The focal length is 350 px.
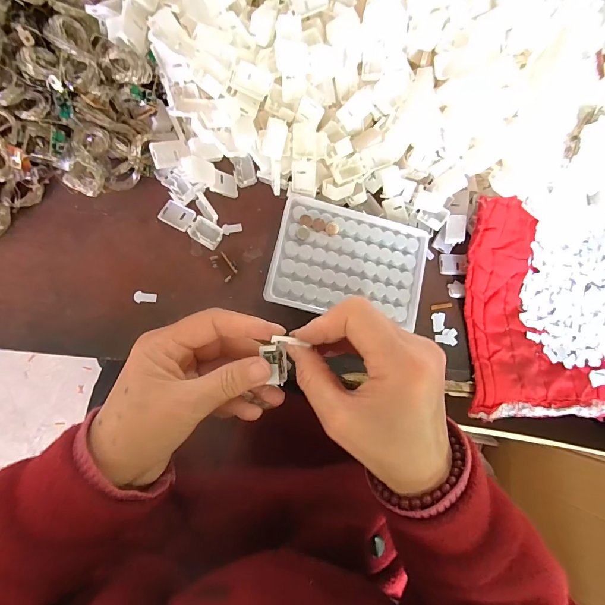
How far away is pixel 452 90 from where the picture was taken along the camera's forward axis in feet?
1.00

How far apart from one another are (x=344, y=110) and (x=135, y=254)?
0.708 ft

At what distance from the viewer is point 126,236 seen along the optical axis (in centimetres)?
29.9

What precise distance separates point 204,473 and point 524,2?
19.95 inches

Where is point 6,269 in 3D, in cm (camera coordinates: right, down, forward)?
(-23.1, -2.6, 27.7)

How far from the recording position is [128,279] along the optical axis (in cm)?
29.4

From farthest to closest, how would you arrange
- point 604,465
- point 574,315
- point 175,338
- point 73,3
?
point 604,465
point 574,315
point 73,3
point 175,338

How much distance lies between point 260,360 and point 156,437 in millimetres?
72

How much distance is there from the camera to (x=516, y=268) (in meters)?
0.34

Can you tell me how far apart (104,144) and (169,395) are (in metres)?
0.20

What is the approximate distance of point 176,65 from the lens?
0.864 feet

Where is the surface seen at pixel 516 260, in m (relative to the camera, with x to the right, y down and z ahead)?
(0.203, -0.040, 0.336)

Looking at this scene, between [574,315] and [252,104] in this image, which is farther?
[574,315]

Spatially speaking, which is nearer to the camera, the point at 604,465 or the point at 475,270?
the point at 475,270

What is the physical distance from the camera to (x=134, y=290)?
0.29 m

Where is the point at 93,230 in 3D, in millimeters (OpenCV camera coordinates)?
(-173, -59, 294)

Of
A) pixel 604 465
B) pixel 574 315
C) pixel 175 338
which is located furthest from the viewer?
pixel 604 465

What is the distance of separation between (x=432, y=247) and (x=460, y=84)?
0.461ft

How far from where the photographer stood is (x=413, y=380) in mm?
174

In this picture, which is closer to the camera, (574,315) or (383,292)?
(383,292)

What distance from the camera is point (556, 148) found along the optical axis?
0.33 meters

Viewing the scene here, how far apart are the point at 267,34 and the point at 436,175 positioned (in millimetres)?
186

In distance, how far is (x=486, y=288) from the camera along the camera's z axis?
0.34 m
